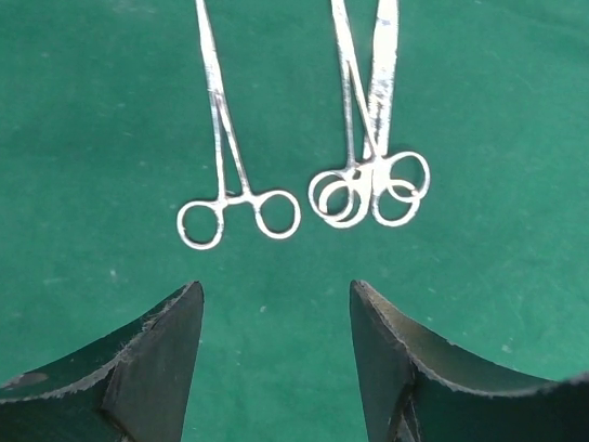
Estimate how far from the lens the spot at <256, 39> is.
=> Approx. 19.8 centimeters
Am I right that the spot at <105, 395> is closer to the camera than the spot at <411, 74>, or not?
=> Yes
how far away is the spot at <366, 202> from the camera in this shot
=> Approx. 23.5 centimeters
